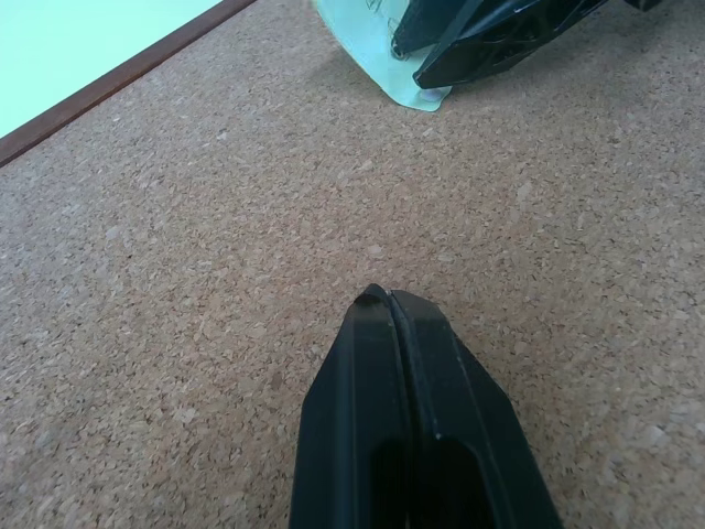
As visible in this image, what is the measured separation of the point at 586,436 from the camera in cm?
8.3

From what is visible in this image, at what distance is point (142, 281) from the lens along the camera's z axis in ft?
0.410

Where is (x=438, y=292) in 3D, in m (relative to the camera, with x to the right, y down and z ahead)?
(0.021, 0.006, 0.108)

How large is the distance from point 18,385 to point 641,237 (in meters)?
0.163

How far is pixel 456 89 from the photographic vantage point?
0.522 ft

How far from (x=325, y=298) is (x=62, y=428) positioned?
69 millimetres

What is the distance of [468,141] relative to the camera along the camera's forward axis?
14.0cm

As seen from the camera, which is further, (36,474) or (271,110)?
(271,110)

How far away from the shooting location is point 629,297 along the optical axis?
0.326 ft

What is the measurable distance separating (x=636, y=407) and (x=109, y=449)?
0.366 ft

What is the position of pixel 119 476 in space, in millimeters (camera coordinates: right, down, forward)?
(-50, 45, 92)

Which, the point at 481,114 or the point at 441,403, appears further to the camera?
the point at 481,114

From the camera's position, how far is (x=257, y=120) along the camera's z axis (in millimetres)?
167

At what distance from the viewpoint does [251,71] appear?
192 millimetres

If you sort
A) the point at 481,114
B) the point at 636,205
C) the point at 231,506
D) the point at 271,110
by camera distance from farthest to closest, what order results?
1. the point at 271,110
2. the point at 481,114
3. the point at 636,205
4. the point at 231,506

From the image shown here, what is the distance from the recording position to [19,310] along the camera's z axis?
0.126 metres

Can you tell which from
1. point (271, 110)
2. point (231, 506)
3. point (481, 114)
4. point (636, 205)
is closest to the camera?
point (231, 506)

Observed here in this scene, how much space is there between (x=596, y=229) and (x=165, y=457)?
11.7cm

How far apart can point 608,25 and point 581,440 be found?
0.544 feet

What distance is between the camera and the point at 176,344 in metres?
0.110

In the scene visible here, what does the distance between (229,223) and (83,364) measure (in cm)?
5.5

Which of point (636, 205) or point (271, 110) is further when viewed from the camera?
point (271, 110)

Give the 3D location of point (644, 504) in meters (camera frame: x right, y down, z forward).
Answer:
(0.051, 0.042, 0.076)
